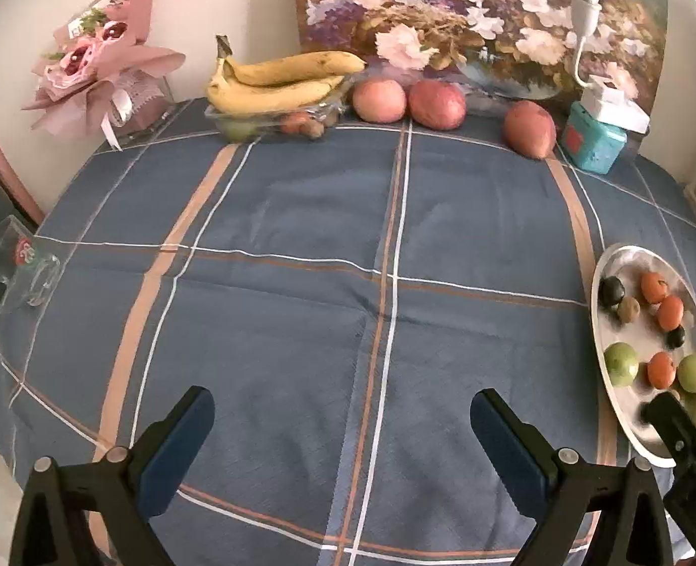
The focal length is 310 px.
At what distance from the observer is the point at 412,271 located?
0.251 metres

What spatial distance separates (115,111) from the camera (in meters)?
0.330

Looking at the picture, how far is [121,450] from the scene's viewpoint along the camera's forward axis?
2.32 inches

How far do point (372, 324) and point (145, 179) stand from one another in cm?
38.0

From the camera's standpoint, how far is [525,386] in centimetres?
19.6

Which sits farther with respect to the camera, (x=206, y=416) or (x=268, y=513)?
(x=268, y=513)

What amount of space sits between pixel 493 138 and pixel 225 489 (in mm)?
478

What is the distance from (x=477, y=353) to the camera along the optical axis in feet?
0.697

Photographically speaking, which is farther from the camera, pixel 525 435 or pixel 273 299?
pixel 273 299

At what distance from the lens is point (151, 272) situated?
26.7 centimetres

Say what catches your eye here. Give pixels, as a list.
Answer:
- glass mug (23, 270)
- teal box (591, 142)
- floral painting (475, 14)
- pink bouquet (98, 79)

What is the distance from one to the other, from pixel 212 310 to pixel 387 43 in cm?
40.6

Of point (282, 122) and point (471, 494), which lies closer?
point (471, 494)

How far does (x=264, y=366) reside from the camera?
8.50 inches

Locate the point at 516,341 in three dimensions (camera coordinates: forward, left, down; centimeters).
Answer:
(21.5, -13.3, 4.5)

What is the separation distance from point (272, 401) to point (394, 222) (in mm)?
186

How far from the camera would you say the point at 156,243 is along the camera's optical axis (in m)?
0.287

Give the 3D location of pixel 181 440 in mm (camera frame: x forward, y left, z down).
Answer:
(75, 50, 47)
